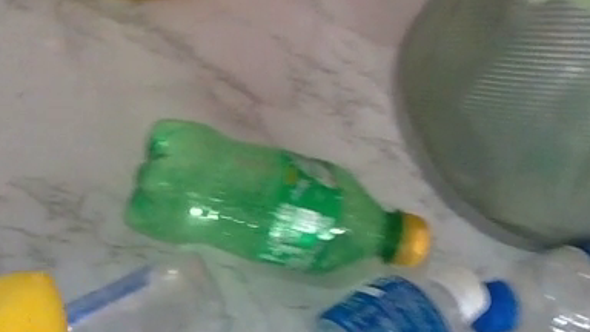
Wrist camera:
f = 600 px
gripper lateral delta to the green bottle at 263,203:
left: 42 mm
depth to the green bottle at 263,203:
293 mm
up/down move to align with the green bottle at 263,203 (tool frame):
down: 107 mm
